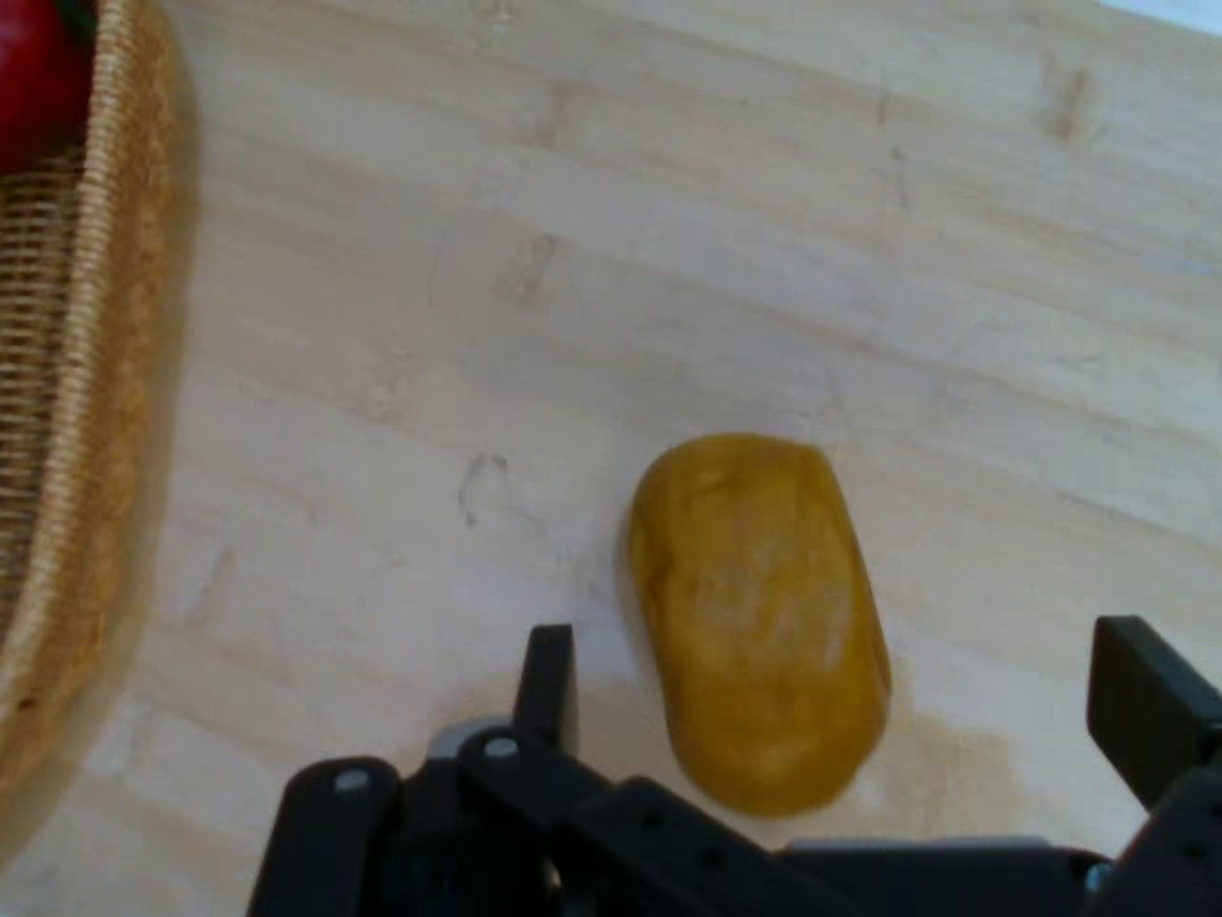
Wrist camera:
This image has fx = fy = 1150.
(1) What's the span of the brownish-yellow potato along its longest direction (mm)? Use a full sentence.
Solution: Taking its longest dimension, the brownish-yellow potato measures about 92 mm.
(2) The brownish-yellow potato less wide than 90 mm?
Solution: yep
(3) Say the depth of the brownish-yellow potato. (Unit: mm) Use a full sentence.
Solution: The brownish-yellow potato lies at roughly 262 mm from the camera.
